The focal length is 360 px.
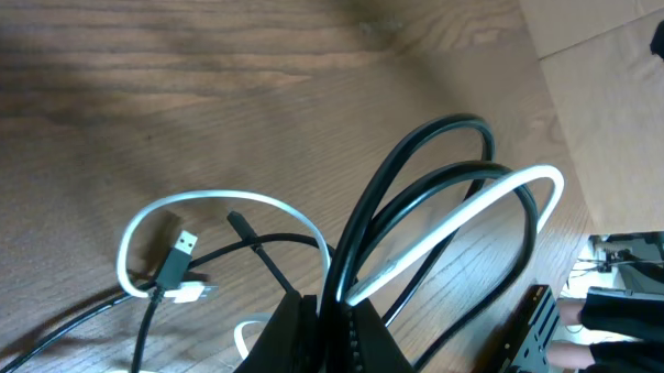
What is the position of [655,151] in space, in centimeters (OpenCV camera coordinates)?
(64.9, -7.0, 71.7)

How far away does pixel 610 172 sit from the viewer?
77.6 centimetres

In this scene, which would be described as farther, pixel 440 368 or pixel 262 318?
pixel 440 368

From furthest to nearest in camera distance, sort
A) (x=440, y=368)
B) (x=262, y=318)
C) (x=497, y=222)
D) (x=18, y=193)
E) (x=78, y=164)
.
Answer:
(x=497, y=222) → (x=440, y=368) → (x=262, y=318) → (x=78, y=164) → (x=18, y=193)

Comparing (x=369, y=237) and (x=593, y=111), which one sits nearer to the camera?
(x=369, y=237)

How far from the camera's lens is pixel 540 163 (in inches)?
26.74

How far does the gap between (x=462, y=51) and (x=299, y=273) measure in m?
0.448

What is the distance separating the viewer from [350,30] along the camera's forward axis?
0.393 metres

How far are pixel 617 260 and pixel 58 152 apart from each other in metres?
3.888

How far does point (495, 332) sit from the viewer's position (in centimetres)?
47.1

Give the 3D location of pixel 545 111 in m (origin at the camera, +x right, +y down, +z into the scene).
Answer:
(0.452, -0.158, 0.756)

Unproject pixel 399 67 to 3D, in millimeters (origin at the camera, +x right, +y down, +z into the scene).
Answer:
(83, -146, 441)

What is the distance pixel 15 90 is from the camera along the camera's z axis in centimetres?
19.6

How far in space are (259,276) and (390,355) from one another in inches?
8.76

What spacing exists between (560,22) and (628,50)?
13.6cm

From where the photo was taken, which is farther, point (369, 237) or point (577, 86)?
point (577, 86)

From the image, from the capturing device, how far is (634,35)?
68.2 cm

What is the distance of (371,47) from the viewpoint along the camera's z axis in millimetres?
411

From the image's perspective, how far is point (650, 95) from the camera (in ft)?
2.284

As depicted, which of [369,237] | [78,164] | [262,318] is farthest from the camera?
[262,318]

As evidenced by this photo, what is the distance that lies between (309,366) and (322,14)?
0.364m

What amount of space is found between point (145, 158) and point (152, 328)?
108 millimetres

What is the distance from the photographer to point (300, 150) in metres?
0.318
